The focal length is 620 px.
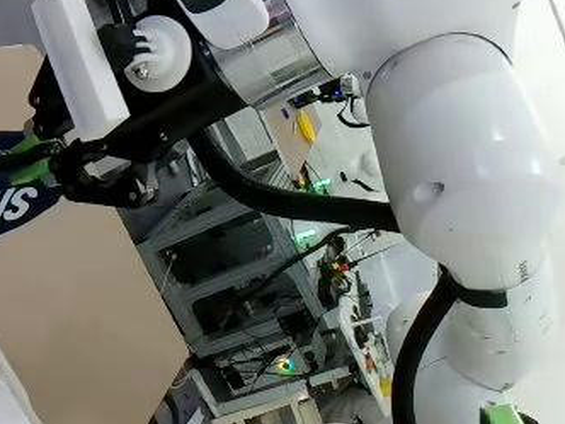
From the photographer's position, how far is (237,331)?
8.591 feet

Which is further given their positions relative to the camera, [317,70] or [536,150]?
[317,70]

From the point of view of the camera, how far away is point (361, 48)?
32.0cm

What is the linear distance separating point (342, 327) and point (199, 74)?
219.7 cm

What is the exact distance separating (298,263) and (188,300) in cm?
51.8

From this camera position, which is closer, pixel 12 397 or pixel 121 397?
pixel 12 397

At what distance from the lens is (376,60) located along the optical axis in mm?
332

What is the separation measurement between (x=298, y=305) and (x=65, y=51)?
2399 millimetres

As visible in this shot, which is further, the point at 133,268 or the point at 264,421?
the point at 264,421

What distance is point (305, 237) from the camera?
99.02 inches

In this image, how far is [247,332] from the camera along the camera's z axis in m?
2.60

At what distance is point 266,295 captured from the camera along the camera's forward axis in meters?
2.67

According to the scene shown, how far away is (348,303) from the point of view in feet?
8.35

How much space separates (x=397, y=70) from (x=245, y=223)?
7.438 ft

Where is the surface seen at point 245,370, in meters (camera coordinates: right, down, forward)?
(-0.171, 0.725, 2.775)

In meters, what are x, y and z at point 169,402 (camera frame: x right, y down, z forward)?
(-0.490, 0.810, 2.534)

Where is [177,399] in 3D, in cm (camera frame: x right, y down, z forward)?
(-46.2, 81.2, 259.2)

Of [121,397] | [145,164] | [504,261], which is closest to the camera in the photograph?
[504,261]

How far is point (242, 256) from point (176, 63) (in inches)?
92.32

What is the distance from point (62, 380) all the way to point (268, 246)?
1869 millimetres

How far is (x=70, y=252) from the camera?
0.85 metres

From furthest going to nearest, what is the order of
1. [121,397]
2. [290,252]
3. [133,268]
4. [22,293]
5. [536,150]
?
[290,252] > [133,268] > [121,397] > [22,293] > [536,150]

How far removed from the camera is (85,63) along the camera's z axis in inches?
10.19
